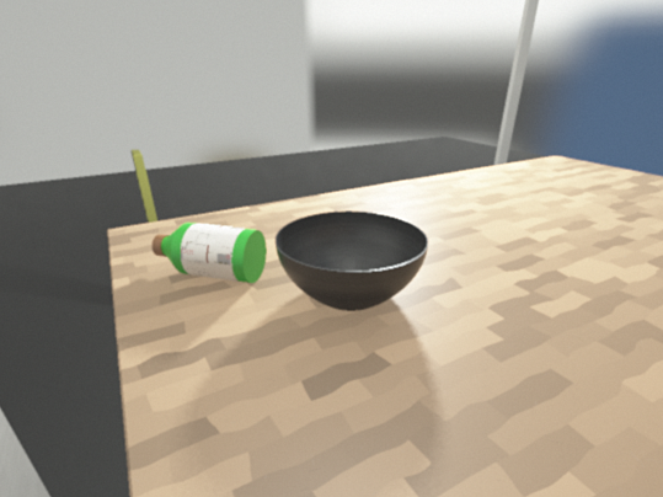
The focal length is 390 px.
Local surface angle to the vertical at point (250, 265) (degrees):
0
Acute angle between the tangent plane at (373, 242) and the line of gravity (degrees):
31
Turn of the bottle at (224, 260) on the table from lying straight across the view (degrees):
15
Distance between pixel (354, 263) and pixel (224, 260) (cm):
16.9
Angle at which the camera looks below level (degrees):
25
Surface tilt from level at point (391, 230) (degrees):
75
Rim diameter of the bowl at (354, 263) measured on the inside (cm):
17.0
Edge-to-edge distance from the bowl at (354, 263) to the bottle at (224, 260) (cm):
3.8
